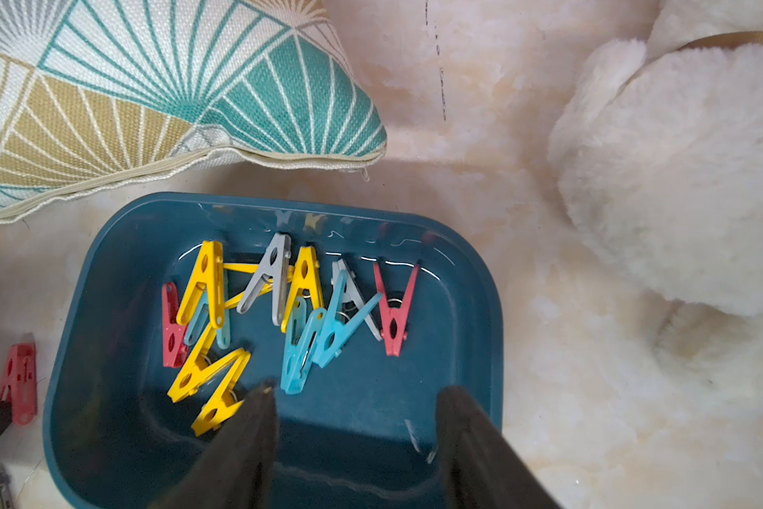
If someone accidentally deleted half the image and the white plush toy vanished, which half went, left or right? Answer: right
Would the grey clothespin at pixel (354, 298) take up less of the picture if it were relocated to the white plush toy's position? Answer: no
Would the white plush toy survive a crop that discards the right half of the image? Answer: no
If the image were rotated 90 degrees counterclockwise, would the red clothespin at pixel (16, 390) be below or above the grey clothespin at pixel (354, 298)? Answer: below
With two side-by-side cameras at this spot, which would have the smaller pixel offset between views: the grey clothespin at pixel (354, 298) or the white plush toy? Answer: the grey clothespin
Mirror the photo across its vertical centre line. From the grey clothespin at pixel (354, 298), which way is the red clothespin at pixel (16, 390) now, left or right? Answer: right
